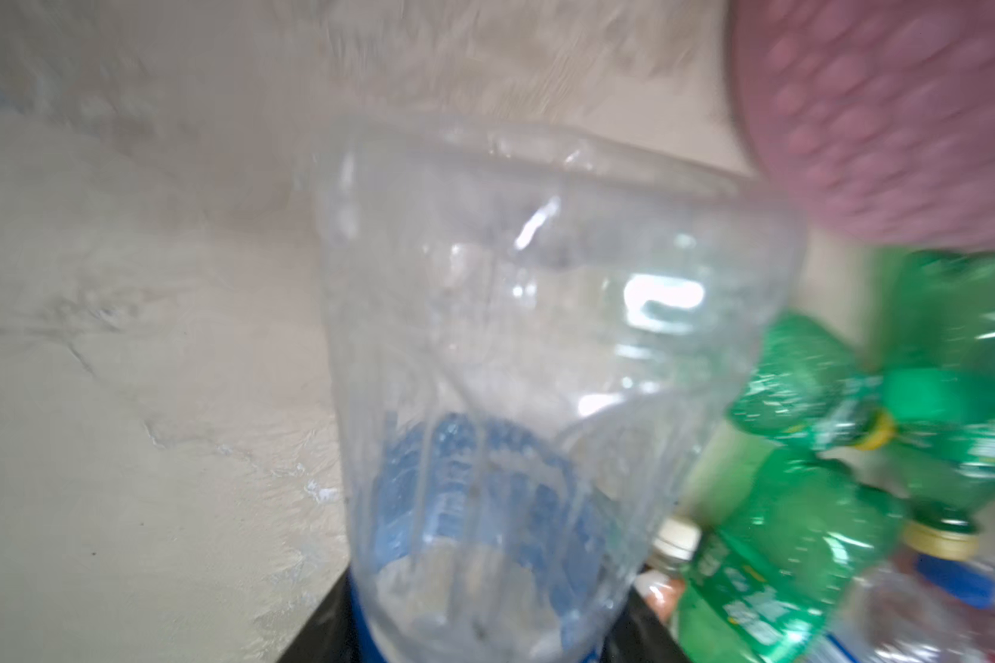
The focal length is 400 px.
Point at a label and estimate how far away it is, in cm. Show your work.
Pixel: (773, 617)
Opposite edges: (731, 625), (775, 568)
Size in pixels = √((775 − 731)² + (625 − 568)²) = 72 px
Real size ≈ 3.6 cm
Distance = focal length × real size / size in pixels = 400 × 3.6 / 72 = 20.0 cm
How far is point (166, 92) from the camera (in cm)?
18.7
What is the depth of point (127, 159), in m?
0.190
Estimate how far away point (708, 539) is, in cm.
24.1
